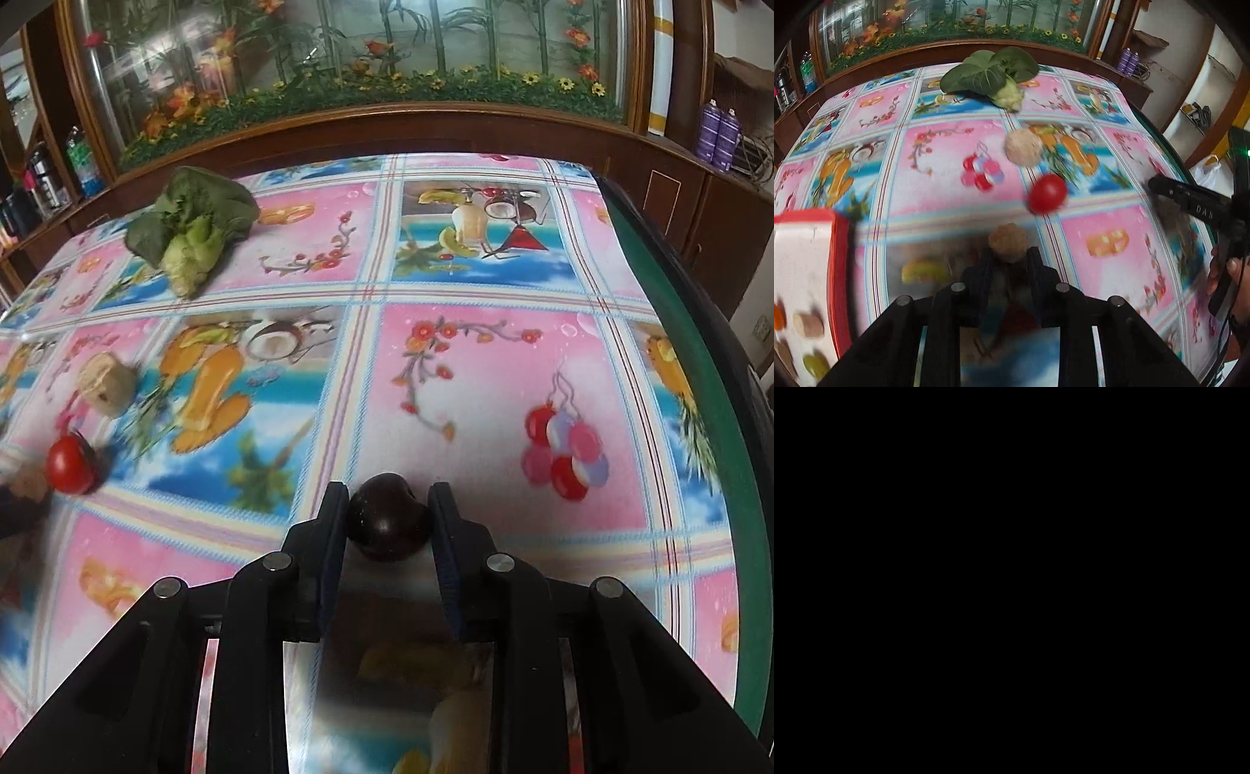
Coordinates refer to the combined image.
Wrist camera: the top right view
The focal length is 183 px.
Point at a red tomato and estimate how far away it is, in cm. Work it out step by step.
Location: (1047, 193)
Edges: (1035, 181), (1057, 209)
Apparent size = sqrt((1057 - 1035)^2 + (209 - 181)^2) = 36 px
Physical size ≈ 2.8 cm
Depth = focal length * physical size / apparent size = 183 * 2.8 / 36 = 14.2 cm
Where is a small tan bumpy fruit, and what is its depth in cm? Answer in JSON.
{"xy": [1008, 243], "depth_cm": 11.5}
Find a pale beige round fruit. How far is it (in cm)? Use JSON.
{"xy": [1023, 147], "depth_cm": 15.5}
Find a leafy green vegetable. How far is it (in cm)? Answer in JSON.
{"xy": [991, 77], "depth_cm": 19.3}
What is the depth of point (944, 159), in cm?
16.8
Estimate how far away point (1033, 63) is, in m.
0.206
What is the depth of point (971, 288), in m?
0.077
